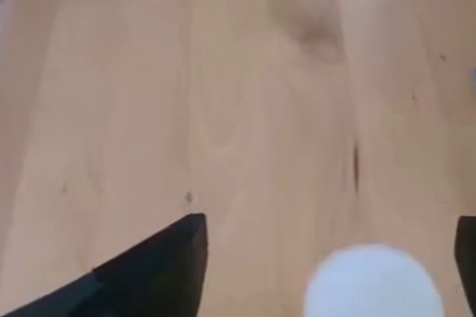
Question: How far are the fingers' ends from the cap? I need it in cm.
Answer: 5.0 cm.

